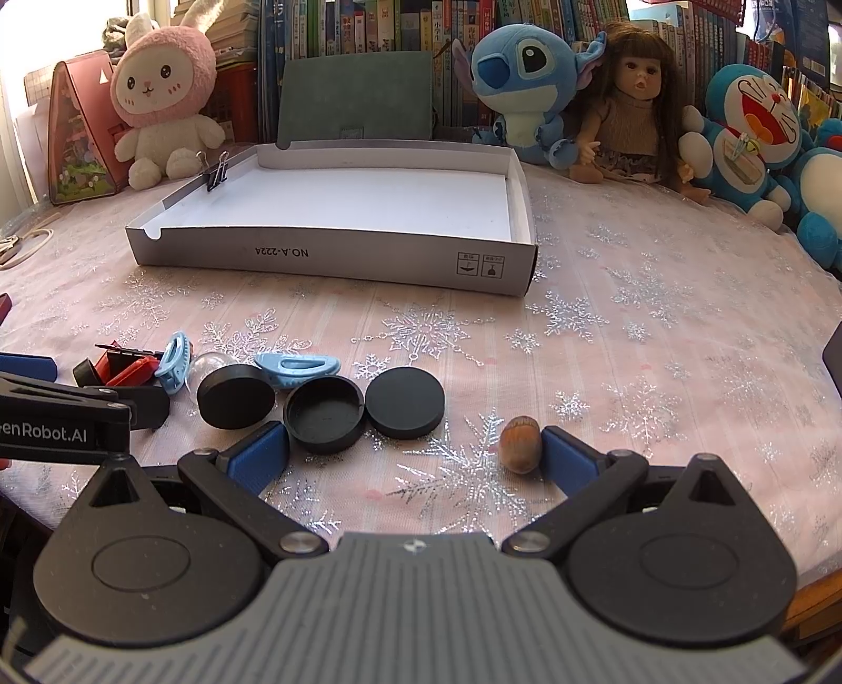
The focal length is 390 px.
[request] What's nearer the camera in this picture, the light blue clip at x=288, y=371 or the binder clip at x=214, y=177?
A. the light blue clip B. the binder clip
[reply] A
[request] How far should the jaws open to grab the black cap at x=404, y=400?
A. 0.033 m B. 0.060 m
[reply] A
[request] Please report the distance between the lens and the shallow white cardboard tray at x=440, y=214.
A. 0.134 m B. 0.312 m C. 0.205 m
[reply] B
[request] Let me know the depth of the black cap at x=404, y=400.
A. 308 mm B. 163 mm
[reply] B
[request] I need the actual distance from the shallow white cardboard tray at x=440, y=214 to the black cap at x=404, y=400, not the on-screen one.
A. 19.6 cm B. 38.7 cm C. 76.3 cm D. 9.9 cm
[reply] A
